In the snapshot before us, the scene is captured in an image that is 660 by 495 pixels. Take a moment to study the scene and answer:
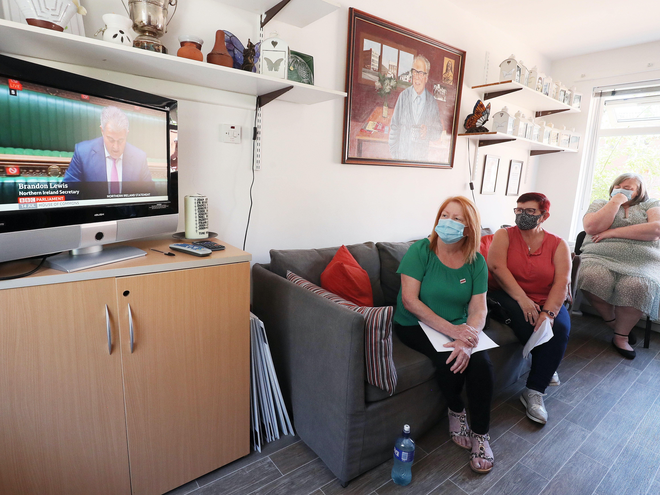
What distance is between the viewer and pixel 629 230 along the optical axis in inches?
117

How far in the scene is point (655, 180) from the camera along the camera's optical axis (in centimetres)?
370

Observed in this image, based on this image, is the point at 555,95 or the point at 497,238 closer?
the point at 497,238

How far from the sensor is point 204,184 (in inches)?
71.7

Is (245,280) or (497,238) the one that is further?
(497,238)

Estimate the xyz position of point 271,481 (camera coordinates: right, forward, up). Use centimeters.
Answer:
(-24, 151, -97)

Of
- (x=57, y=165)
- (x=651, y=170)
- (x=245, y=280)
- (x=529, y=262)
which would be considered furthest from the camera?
(x=651, y=170)

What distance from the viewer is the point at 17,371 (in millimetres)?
1048

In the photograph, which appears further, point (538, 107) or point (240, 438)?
point (538, 107)

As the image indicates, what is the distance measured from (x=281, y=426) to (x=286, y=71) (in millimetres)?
1675

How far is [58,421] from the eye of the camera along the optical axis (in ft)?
3.72

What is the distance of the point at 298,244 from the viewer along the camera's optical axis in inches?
88.8

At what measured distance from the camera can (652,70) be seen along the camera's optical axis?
11.5 feet

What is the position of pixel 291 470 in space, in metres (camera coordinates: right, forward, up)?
(-0.16, 1.57, -0.96)

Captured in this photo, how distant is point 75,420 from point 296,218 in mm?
1415

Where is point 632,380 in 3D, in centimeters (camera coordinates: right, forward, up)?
(203, 246, -89)

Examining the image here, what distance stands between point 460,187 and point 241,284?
8.04ft

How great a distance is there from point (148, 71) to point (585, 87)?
4357 mm

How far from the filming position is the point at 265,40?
5.26 feet

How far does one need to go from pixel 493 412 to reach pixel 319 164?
68.9 inches

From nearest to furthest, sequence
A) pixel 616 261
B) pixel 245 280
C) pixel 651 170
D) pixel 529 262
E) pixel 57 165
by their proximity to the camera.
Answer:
1. pixel 57 165
2. pixel 245 280
3. pixel 529 262
4. pixel 616 261
5. pixel 651 170

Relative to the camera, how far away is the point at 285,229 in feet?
7.14

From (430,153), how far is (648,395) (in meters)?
2.12
